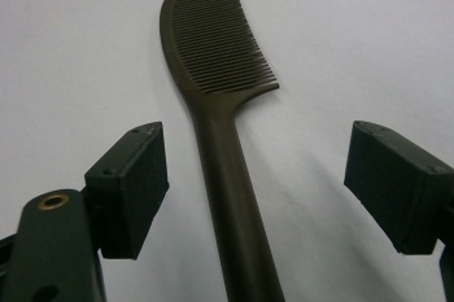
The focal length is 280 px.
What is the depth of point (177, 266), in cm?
10.8
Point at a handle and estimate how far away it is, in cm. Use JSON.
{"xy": [252, 280], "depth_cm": 9.6}
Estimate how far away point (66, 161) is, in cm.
13.8
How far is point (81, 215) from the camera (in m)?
0.061
